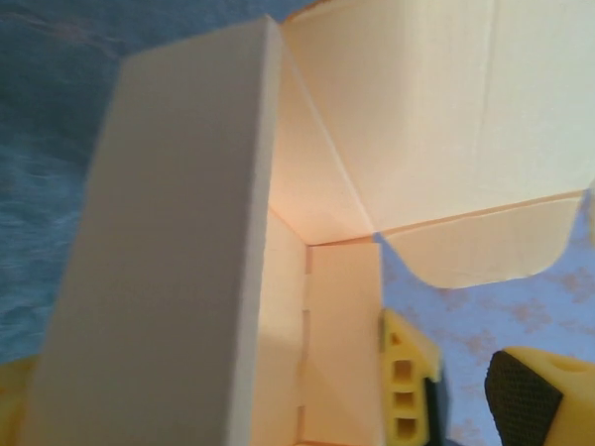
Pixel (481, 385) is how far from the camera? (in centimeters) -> 60.0 cm.
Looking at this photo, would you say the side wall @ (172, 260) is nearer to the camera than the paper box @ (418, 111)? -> Yep.
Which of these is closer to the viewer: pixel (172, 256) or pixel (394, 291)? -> Pixel (172, 256).
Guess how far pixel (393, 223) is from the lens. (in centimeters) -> 19.9 cm.
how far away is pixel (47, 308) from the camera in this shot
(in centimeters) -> 19.0 cm.
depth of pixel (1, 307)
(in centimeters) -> 16.8 cm.
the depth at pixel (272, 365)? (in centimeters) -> 16.8 cm.
